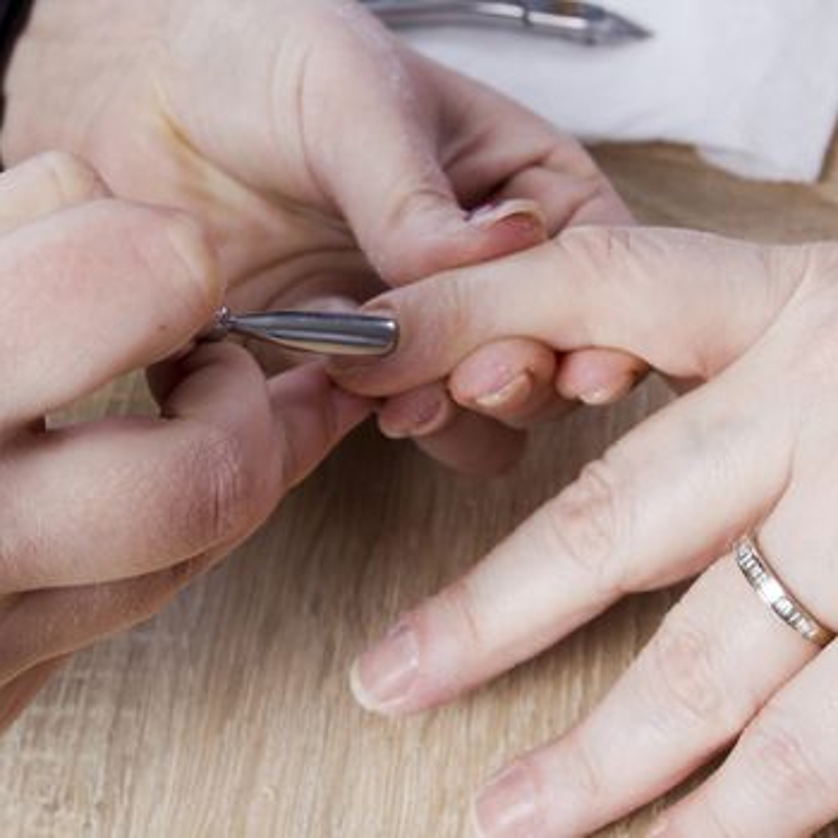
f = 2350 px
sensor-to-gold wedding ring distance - 333 millimeters.
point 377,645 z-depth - 354 millimeters.
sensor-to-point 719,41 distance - 433 millimeters.
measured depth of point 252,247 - 408 millimeters.
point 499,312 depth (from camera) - 355 millimeters.
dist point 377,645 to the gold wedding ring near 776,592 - 61 millimeters.
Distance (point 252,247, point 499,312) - 67 millimeters.
